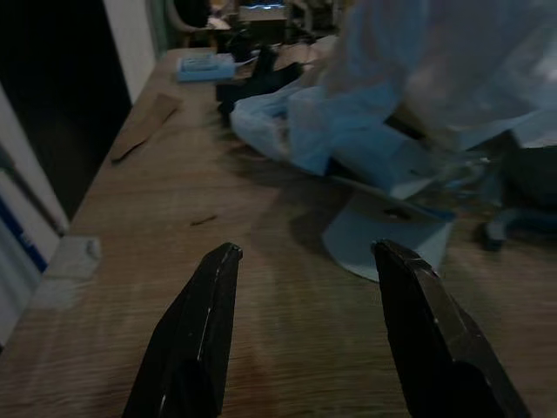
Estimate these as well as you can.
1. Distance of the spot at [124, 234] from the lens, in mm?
Around 211 mm.
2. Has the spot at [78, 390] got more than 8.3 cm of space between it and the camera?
Yes.
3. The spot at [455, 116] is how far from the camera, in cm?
Around 19 cm.
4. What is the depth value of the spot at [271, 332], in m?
Around 0.16 m.
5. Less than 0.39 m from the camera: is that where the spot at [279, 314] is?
Yes.
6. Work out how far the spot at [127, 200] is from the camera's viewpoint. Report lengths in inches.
Around 9 in.
